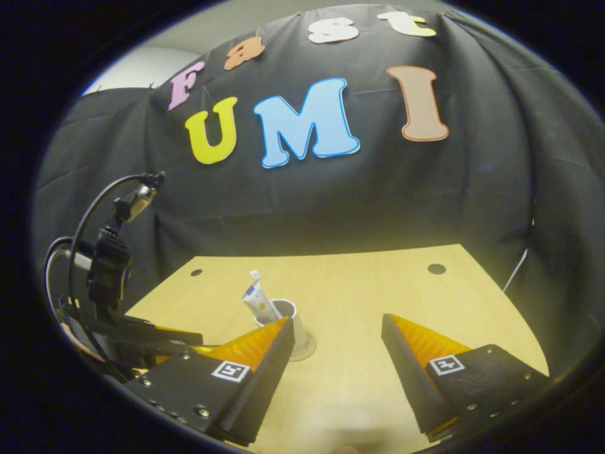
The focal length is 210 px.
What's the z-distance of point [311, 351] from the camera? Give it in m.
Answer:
0.306
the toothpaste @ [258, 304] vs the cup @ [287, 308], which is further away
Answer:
cup
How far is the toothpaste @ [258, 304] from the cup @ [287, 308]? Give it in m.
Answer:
0.081
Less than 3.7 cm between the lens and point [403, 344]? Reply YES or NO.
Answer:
NO
